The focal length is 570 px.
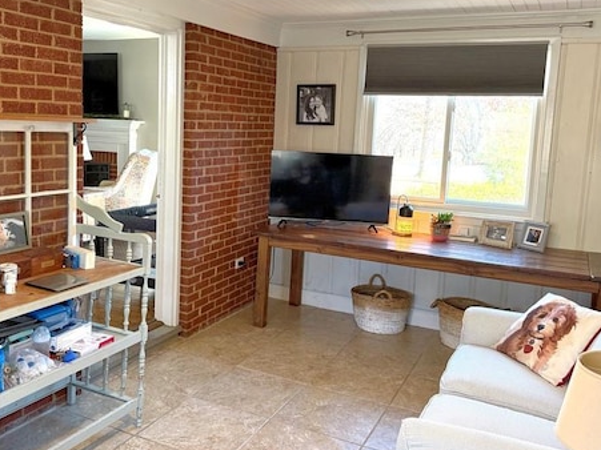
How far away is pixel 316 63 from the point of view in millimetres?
4651

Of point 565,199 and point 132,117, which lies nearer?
point 565,199

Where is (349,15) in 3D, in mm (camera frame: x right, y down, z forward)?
(365, -1560, 4191)

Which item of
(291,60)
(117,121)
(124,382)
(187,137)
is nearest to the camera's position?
(124,382)

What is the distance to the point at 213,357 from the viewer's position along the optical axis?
3.75 metres

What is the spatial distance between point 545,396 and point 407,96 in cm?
263

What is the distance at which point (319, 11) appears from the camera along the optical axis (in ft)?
13.4

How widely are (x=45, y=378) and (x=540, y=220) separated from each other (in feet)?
11.0

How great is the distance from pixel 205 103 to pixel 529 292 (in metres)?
2.67

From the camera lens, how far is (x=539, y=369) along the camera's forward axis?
106 inches

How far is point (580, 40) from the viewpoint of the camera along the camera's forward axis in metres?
3.89

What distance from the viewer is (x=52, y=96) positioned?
2702 millimetres

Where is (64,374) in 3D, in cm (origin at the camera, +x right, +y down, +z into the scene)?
(-99, 63, 237)

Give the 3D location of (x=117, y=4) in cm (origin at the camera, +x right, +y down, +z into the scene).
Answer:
(-102, -123, 305)

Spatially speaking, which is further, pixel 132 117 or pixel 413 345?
pixel 132 117

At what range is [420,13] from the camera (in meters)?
4.07

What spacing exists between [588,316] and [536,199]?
1.60 meters

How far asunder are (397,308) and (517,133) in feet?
5.05

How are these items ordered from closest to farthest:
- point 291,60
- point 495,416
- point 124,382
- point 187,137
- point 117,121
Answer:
1. point 495,416
2. point 124,382
3. point 187,137
4. point 291,60
5. point 117,121

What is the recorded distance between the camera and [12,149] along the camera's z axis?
2530 mm

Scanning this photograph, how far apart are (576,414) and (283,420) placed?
191 cm

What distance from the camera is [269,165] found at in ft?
16.1

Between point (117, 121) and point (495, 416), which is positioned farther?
point (117, 121)
